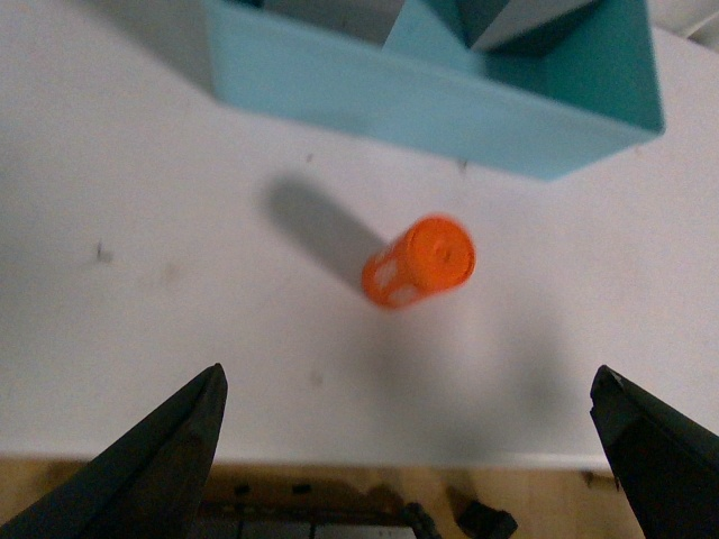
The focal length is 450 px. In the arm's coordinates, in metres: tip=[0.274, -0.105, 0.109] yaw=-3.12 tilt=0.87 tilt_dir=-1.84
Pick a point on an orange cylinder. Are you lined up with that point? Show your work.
Orange cylinder: at (421, 262)
Where the gripper would land if it went straight down: (261, 396)
Error right in the image ≈ 0.070 m
Error up in the image ≈ 0.072 m
Image right, in the arm's axes = (cos(yaw), sin(yaw)) = (cos(-3.12), sin(-3.12)) = (-1.000, -0.022)
Image up, in the arm's axes = (-sin(yaw), cos(yaw)) = (0.022, -1.000)
Move = error right · image right + error up · image up = 0.070 · (-1.000, -0.022) + 0.072 · (0.022, -1.000) = (-0.068, -0.074) m
New position = tip + move = (0.274, -0.105) + (-0.068, -0.074) = (0.206, -0.179) m
Distance to move = √((-0.068)² + (-0.074)²) = 0.100 m
Lined up (within 0.02 m)? 0.100 ≥ 0.02, so no
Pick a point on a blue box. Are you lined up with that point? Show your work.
Blue box: at (427, 101)
Where the gripper would land if it went straight down: (261, 396)
Error right in the image ≈ 0.080 m
Error up in the image ≈ 0.187 m
Image right, in the arm's axes = (cos(yaw), sin(yaw)) = (cos(-3.12), sin(-3.12)) = (-1.000, -0.022)
Image up, in the arm's axes = (-sin(yaw), cos(yaw)) = (0.022, -1.000)
Move = error right · image right + error up · image up = 0.080 · (-1.000, -0.022) + 0.187 · (0.022, -1.000) = (-0.076, -0.189) m
New position = tip + move = (0.274, -0.105) + (-0.076, -0.189) = (0.198, -0.294) m
Distance to move = √((-0.076)² + (-0.189)²) = 0.204 m
Lined up (within 0.02 m)? 0.204 ≥ 0.02, so no
